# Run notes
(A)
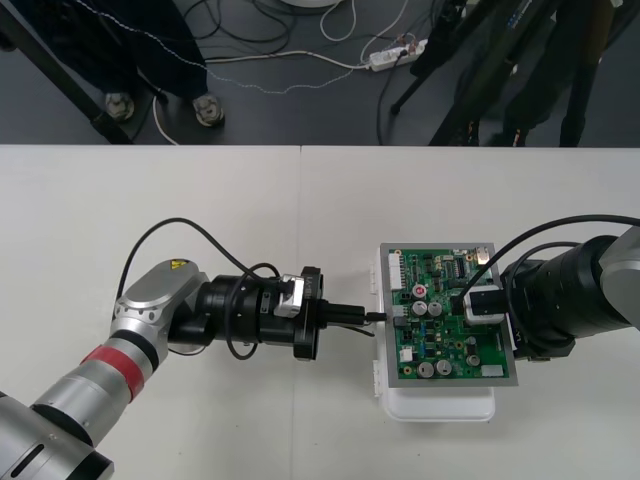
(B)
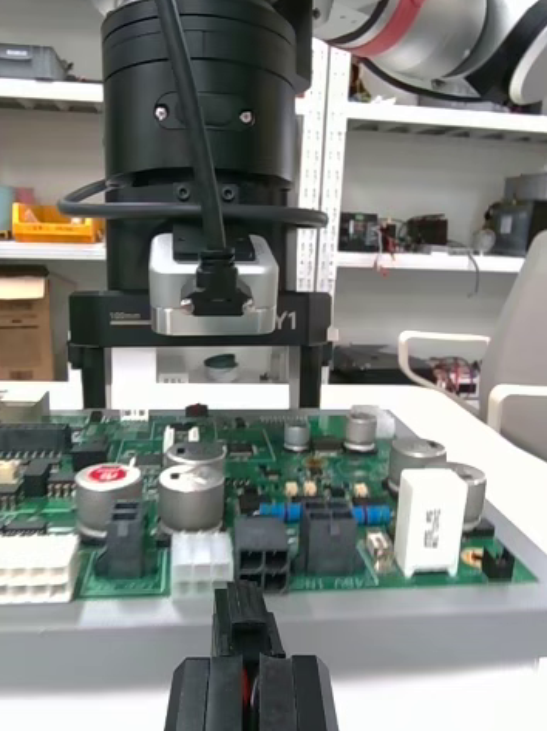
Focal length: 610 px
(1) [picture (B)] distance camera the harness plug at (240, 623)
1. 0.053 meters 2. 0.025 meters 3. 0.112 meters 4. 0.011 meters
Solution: 3.
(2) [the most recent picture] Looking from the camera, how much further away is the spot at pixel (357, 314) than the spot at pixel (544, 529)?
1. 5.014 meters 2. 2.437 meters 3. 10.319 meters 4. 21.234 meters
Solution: 2.
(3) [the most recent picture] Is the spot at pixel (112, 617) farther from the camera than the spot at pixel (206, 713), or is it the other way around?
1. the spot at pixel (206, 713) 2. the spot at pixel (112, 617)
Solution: 2.
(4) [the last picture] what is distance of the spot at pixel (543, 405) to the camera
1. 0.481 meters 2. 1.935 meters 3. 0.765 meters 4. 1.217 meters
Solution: 4.
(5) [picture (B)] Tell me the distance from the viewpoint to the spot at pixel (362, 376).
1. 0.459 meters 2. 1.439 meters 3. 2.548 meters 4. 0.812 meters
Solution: 3.
